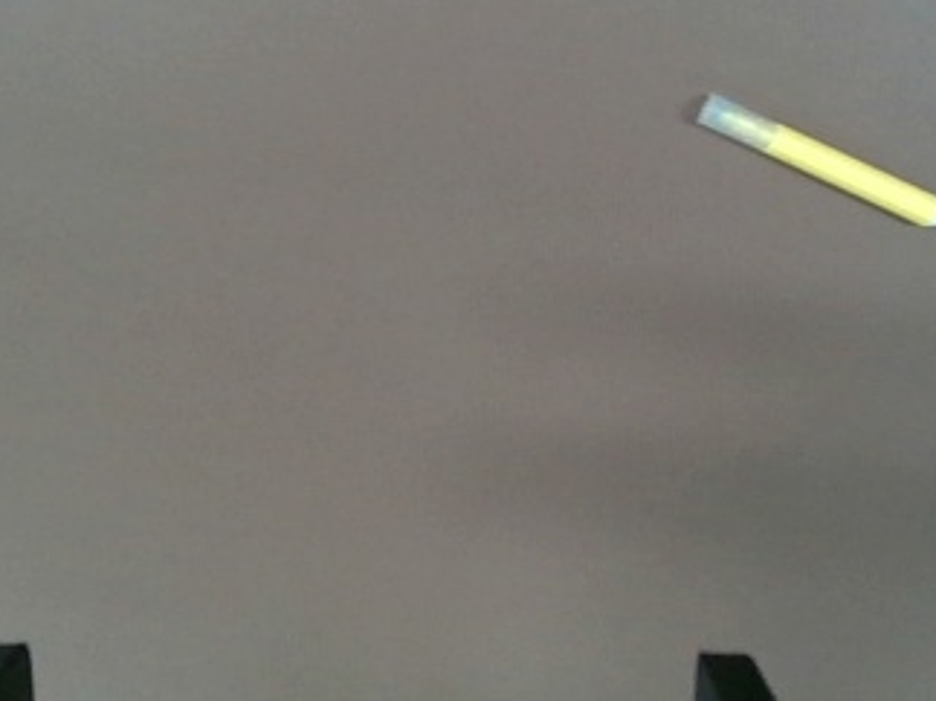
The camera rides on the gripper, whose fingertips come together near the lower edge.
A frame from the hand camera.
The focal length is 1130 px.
Prompt: what's the forward distance to the yellow pen near (717, 117) from the fingertips along the gripper's pointing direction
Give it in m. Number only.
Response: 0.391

Prompt: Tell me the sideways distance I'd have to cover to line up with the yellow pen near (717, 117). Give it in m. Number only. Use signs: + is left.
Response: -0.143

Prompt: Work out whether, in its camera frame, the gripper shifts up or down to point straight at the yellow pen near (717, 117).
Response: up

